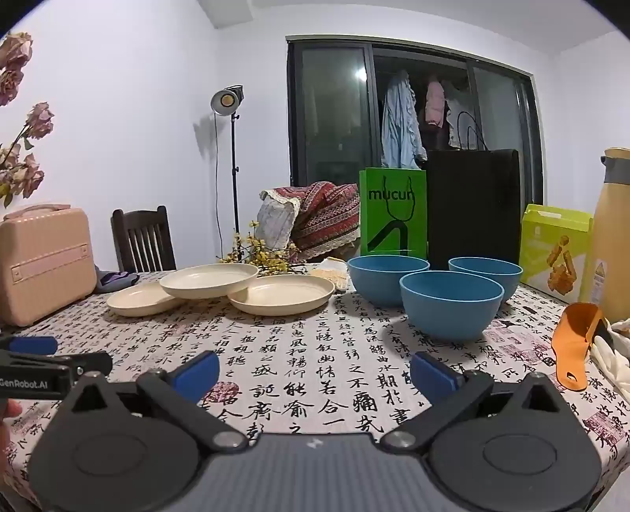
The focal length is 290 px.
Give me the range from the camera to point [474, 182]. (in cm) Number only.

63.5

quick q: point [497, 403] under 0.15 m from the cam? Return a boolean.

True

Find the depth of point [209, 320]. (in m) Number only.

0.470

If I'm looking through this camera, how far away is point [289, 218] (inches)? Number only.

46.1

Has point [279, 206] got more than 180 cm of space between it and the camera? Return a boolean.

False

